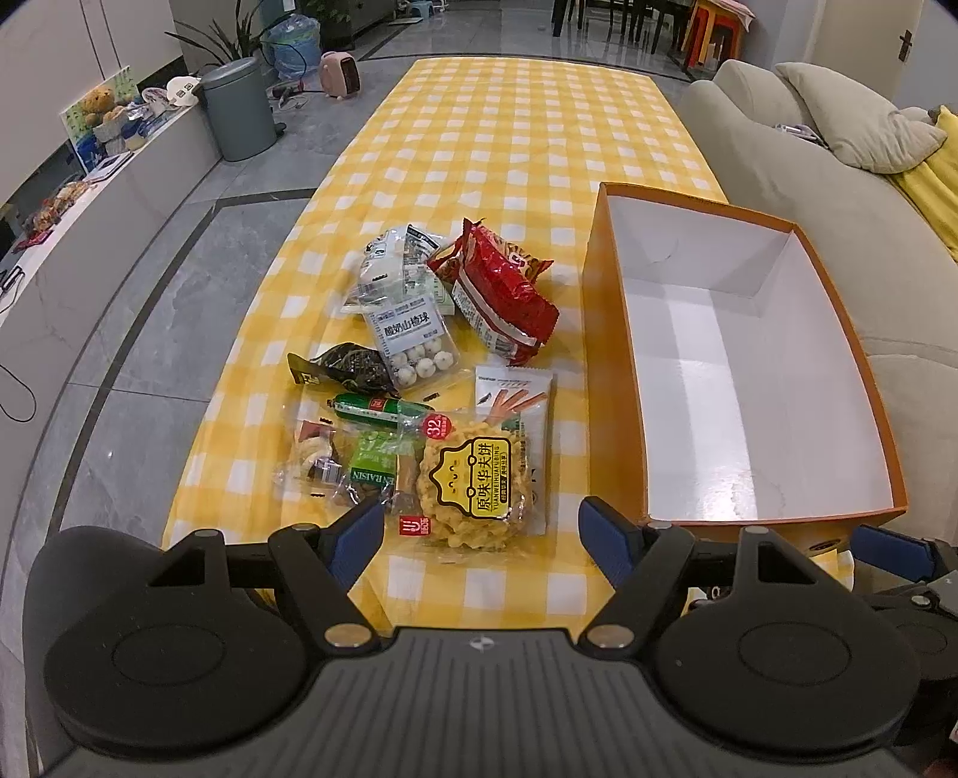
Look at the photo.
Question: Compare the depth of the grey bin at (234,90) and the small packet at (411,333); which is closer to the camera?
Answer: the small packet

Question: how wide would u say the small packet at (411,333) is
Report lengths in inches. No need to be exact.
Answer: approx. 2 in

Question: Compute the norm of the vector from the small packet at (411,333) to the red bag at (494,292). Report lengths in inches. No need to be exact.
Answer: approx. 3 in

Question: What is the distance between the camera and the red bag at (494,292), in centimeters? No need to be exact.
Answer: approx. 35 cm

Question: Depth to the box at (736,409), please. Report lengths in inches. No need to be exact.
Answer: approx. 14 in

